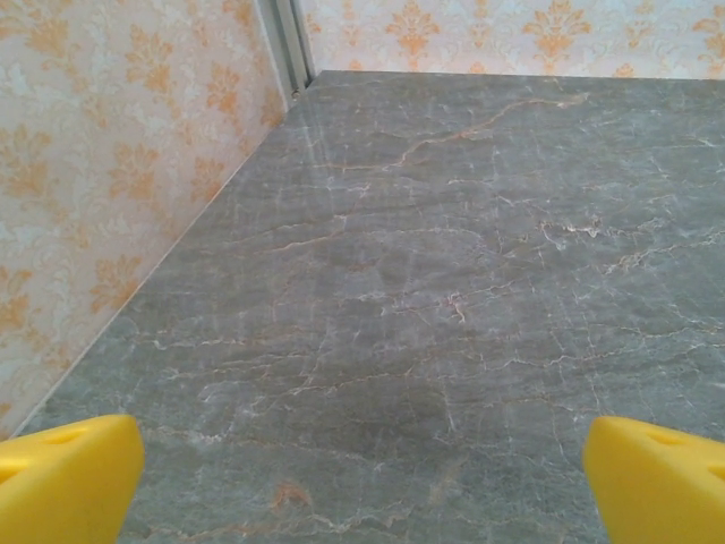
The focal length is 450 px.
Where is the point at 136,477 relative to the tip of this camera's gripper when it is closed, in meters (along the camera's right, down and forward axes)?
(-0.048, 0.009, 0.000)

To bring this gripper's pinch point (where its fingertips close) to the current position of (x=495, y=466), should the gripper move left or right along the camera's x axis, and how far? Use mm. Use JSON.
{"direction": "right", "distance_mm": 65}

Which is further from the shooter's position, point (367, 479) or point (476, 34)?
point (476, 34)

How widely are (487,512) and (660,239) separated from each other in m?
0.207

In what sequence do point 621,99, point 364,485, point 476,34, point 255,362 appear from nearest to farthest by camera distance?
point 364,485 → point 255,362 → point 621,99 → point 476,34

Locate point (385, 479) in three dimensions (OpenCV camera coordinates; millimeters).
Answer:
(14, 100, 215)

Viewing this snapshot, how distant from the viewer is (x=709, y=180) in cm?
31.2

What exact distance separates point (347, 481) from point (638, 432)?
6.48 inches

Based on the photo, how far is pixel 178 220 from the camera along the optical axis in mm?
429

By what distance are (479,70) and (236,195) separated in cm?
29.5

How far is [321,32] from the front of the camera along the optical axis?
51.4 centimetres

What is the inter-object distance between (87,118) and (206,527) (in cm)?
29.5

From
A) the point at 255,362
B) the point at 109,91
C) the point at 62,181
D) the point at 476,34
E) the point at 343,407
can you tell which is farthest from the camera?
the point at 476,34

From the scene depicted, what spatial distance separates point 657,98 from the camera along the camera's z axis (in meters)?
0.387

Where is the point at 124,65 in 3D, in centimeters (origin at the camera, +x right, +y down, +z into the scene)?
(-18.4, -16.4, 34.9)

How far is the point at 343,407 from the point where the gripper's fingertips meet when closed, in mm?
154

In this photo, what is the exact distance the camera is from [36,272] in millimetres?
315

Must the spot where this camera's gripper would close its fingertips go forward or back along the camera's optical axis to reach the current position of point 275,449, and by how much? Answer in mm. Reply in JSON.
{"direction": "forward", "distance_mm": 139}

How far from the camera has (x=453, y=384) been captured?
0.791ft

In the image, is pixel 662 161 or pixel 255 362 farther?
pixel 662 161

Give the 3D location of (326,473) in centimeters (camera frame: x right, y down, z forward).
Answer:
(-1.5, 10.0, 22.1)

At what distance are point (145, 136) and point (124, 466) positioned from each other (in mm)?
358

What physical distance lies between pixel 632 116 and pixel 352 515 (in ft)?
1.248

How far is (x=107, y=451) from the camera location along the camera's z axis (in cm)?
8.2

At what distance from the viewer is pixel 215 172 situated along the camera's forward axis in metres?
0.469

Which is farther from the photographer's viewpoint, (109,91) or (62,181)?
(109,91)

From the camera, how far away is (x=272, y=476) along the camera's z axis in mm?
224
